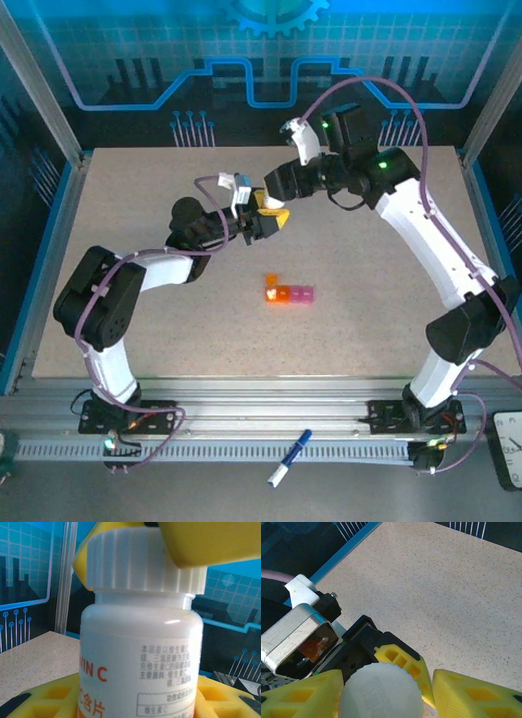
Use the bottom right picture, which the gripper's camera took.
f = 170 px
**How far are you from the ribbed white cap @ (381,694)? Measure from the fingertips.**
18mm

